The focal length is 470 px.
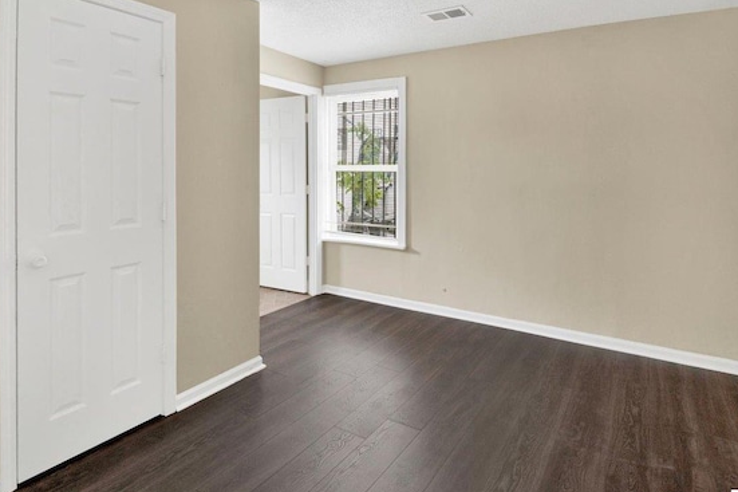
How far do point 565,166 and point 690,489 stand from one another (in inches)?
95.0

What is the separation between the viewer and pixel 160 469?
219 cm

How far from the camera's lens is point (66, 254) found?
220cm

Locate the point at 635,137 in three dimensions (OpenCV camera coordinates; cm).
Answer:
(197, -80, 336)

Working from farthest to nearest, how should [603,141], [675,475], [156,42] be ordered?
[603,141], [156,42], [675,475]

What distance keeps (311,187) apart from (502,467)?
357cm

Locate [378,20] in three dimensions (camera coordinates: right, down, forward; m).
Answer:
(0.07, -1.69, 3.46)

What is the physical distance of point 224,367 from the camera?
3052 millimetres

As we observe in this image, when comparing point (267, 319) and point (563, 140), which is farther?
point (267, 319)

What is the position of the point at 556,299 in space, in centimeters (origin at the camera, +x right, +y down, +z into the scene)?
(156, 44, 383)

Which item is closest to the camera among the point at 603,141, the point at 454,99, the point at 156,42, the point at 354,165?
the point at 156,42

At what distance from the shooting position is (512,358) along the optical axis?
344cm

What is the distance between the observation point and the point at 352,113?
504 cm

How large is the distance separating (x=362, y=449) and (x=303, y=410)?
519 millimetres

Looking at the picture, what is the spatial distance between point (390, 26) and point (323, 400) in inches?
109

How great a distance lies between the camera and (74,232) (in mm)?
2227

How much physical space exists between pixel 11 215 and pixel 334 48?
3041mm

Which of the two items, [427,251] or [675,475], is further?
[427,251]

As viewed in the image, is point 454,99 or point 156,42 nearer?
point 156,42

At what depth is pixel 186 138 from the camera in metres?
2.72

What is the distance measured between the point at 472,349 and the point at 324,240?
222 centimetres

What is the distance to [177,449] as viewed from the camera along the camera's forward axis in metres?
2.35

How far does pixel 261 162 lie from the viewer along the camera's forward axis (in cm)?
543
